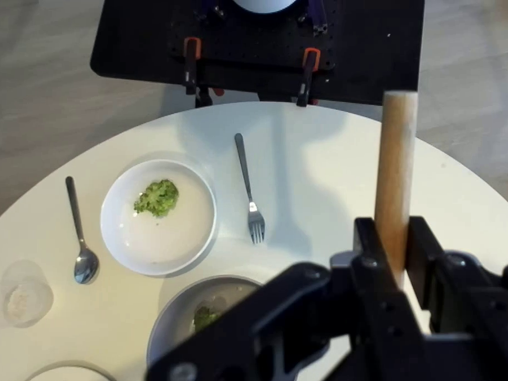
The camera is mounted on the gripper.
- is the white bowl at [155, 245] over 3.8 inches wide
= Yes
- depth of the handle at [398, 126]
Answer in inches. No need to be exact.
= 6
